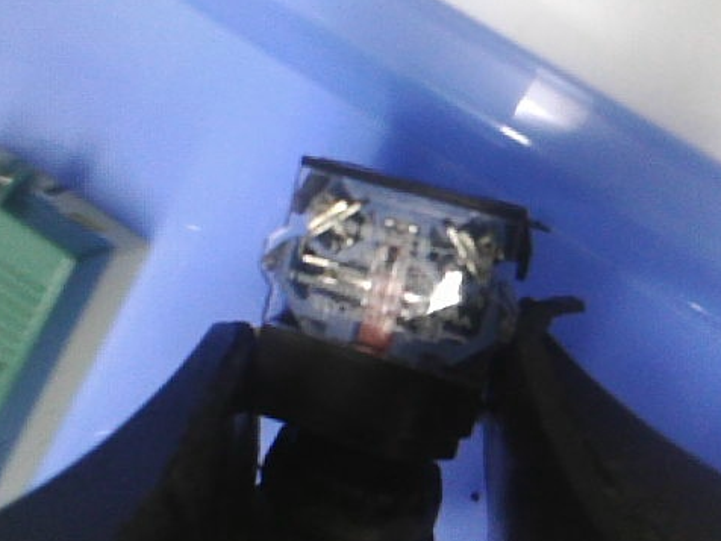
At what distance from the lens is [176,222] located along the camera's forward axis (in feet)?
0.553

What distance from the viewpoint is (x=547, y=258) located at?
0.154 metres

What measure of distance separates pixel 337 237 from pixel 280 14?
0.057 m

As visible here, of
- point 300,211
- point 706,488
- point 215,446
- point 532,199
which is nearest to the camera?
point 706,488

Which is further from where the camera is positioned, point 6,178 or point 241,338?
point 6,178

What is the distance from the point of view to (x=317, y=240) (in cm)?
11.4

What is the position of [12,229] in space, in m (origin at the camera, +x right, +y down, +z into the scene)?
(-0.068, -0.008, 0.147)

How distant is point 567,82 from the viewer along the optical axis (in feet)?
0.416

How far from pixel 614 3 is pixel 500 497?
103mm

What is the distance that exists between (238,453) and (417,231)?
4.1 centimetres

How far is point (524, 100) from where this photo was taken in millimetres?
129

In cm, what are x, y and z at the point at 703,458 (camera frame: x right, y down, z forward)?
(7.0, 3.8, 15.6)

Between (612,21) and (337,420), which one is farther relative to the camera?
(612,21)

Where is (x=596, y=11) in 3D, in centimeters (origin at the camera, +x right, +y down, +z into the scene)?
(5.0, -5.5, 15.2)

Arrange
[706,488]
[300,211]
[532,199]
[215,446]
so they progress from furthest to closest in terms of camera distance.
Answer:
[532,199] → [300,211] → [215,446] → [706,488]

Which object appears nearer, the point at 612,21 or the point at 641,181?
the point at 641,181

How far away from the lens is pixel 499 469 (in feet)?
0.365

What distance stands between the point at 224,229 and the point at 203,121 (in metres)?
0.024

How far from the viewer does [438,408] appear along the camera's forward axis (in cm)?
10.8

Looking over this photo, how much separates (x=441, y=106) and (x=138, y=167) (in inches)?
2.81

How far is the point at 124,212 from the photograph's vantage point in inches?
6.67

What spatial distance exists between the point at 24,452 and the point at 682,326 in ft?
0.490

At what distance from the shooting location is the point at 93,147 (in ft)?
0.554
